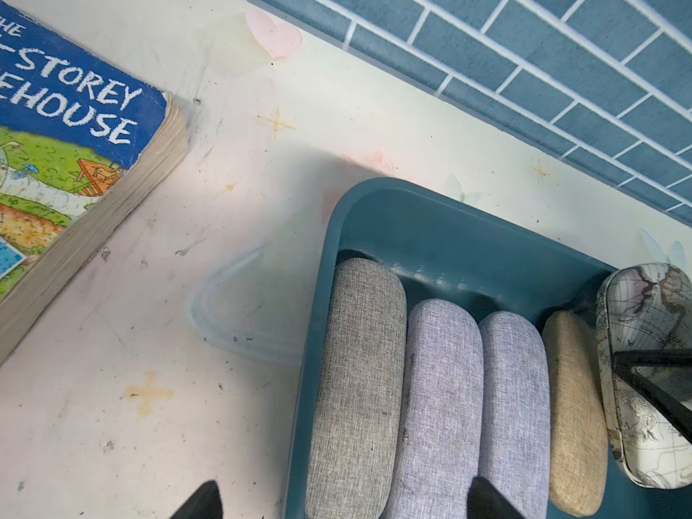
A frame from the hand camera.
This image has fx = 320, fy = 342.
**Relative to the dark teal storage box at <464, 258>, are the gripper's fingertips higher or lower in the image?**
Lower.

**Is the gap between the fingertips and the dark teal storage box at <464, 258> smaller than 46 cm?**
Yes.

